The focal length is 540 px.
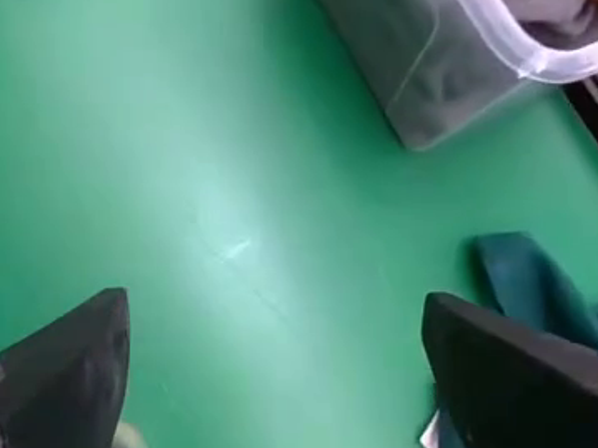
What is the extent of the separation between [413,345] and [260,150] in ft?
0.53

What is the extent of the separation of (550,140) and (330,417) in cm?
26.3

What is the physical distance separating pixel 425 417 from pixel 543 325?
9.4 cm

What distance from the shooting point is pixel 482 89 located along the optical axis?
298 mm

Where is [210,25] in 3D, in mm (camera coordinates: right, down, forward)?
(-65, -144, 387)

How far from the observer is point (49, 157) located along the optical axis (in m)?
0.33

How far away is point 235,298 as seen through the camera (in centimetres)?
33.9

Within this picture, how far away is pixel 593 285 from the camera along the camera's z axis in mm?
403

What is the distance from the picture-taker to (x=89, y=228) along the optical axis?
32.8 centimetres

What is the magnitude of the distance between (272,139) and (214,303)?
0.12m

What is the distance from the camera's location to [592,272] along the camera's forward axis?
1.331ft

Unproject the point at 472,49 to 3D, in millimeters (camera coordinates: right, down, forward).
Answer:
(86, -89, 286)

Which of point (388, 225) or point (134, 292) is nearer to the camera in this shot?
point (134, 292)

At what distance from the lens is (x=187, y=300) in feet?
1.09

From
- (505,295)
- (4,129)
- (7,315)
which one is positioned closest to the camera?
(7,315)

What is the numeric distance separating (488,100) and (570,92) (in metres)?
0.17

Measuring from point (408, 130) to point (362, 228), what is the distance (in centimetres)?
7.5

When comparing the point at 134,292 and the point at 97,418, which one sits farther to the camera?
the point at 134,292

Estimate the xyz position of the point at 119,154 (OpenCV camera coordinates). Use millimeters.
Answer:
(-119, -46, 345)

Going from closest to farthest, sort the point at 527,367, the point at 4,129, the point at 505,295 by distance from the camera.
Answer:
the point at 527,367, the point at 4,129, the point at 505,295

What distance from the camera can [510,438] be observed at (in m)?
0.09

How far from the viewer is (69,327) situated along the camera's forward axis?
82 mm

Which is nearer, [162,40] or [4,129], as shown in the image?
[4,129]
